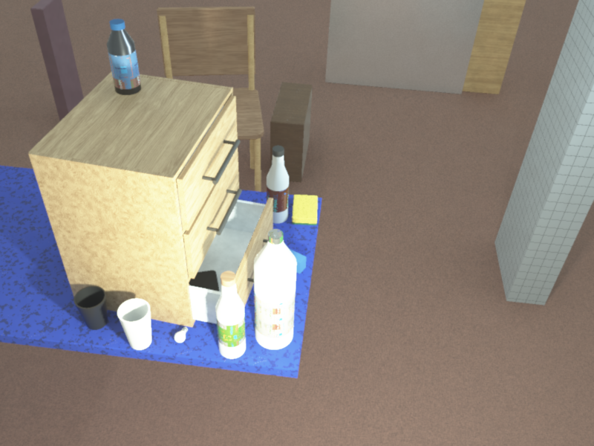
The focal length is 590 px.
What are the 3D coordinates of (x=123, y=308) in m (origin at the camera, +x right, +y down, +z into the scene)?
(-0.377, 0.187, 1.277)

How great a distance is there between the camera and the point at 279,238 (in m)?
1.15

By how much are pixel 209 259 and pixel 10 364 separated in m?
1.11

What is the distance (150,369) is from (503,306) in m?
1.44

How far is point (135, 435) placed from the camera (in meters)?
1.94

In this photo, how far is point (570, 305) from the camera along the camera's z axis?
2447 mm

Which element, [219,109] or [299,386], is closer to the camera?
[219,109]

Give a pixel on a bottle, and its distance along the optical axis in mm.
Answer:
(122,59), 1254 mm

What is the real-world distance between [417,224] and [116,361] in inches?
58.62

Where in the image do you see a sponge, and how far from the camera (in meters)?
(304, 209), 1.663 meters

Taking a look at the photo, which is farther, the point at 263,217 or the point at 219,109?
the point at 263,217

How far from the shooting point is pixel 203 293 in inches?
51.29

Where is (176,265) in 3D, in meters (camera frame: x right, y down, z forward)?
(-0.255, 0.090, 1.237)

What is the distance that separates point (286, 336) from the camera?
1.31 metres

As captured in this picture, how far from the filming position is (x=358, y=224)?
2790 mm

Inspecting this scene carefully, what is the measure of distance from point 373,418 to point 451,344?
465mm

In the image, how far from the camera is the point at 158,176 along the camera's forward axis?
108.8 cm

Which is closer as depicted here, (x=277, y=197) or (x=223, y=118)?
(x=223, y=118)

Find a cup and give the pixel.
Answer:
(89,299)

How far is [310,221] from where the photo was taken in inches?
64.65
